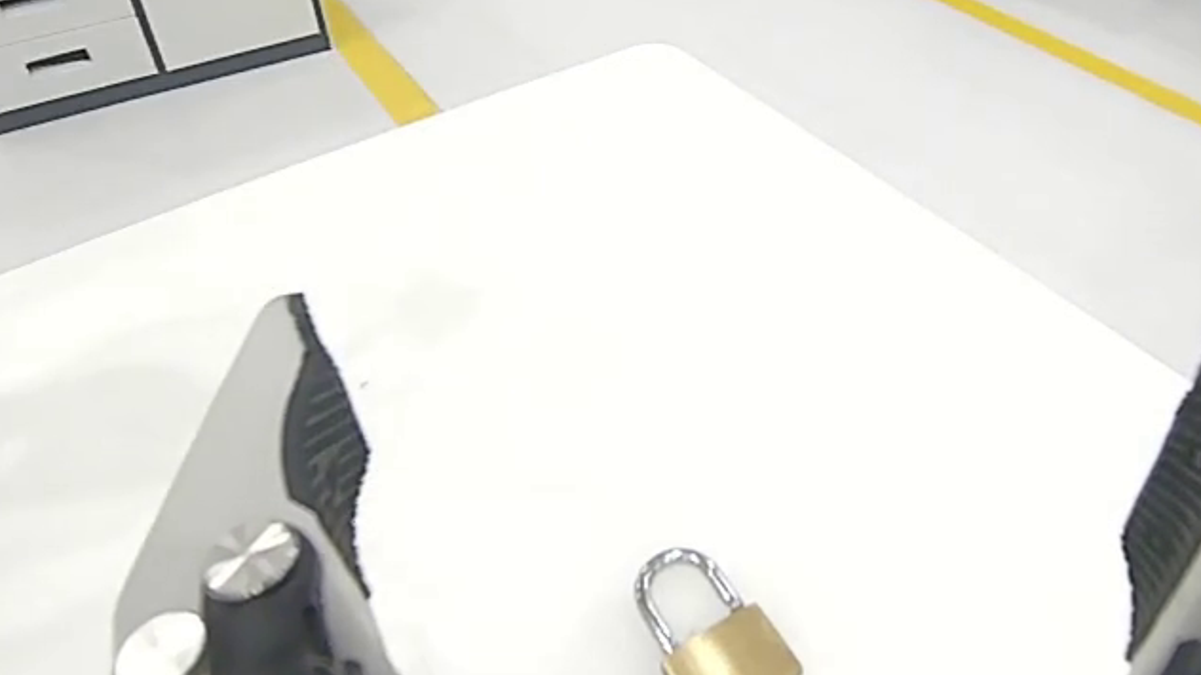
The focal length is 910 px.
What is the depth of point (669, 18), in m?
2.477
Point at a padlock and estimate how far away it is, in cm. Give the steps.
Position in the image: (734, 666)
Opposite edges: (666, 657), (752, 605)
Size in pixels = √((752 - 666)² + (657 - 605)²) = 100 px
Actual size ≈ 3.9 cm
Distance from the camera = focal length × actual size / size in pixels = 910 × 3.9 / 100 = 35.5 cm
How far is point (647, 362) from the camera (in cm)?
48.1
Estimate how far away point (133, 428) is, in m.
0.451
